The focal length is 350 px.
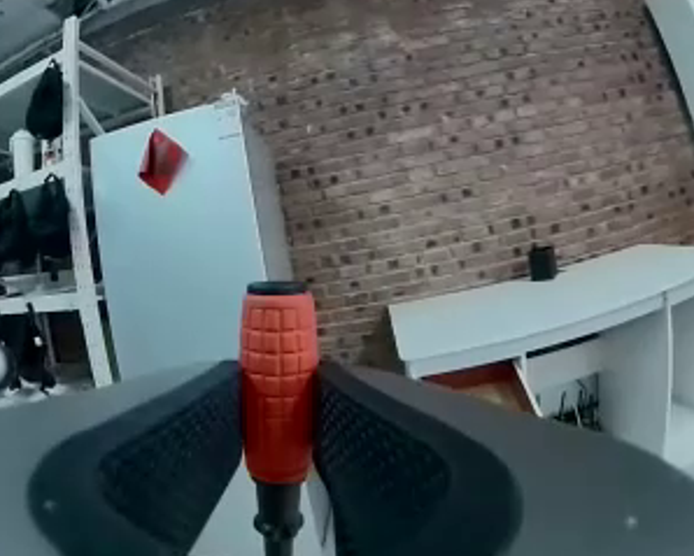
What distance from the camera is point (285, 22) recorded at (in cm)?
138.6

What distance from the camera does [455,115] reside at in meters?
1.436

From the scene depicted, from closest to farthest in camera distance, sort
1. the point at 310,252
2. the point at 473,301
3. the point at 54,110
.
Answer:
the point at 54,110
the point at 473,301
the point at 310,252

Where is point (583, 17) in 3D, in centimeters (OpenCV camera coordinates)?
(125.9, -120.8, 133.2)

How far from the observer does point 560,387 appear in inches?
58.64

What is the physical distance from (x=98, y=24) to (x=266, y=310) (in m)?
2.401

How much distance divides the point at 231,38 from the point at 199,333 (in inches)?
56.14

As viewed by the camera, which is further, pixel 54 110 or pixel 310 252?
pixel 310 252

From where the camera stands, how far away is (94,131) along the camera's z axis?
3.152 feet

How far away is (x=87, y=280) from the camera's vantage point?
0.910 metres

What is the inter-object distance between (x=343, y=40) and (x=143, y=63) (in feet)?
3.579

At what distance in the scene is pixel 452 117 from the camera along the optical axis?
1.439 meters

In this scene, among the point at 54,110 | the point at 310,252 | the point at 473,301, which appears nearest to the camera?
the point at 54,110

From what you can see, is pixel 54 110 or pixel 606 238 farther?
pixel 606 238

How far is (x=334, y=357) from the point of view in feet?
5.272

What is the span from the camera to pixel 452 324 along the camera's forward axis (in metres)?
1.167

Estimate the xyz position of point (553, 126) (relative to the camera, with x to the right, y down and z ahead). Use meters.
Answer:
(0.963, -0.637, 1.428)

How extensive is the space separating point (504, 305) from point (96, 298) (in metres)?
1.341

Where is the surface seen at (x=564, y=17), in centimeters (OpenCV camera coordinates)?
(114.6, -120.0, 133.8)

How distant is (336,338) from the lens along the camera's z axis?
1.595 metres

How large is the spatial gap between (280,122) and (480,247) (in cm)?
105.3

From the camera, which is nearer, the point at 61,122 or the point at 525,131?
the point at 61,122

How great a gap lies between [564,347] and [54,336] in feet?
8.402
